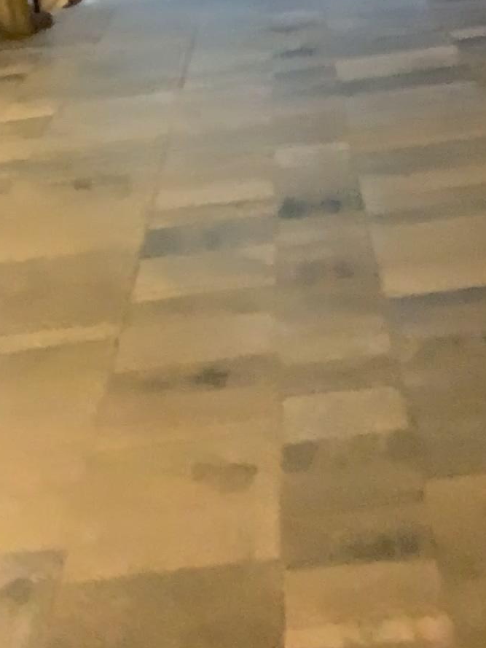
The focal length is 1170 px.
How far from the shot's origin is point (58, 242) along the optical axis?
4.07 metres

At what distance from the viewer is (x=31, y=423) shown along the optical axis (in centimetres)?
301

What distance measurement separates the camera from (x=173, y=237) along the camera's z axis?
3936 millimetres

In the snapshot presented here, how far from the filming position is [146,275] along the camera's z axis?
146 inches

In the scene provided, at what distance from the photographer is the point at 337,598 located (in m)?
2.26

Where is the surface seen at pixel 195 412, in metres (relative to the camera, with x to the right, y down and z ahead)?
(-0.12, 0.21, 2.93)

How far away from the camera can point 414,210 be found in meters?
3.82

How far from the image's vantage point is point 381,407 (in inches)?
111

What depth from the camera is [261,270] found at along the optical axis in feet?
11.8

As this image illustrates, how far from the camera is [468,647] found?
210 centimetres
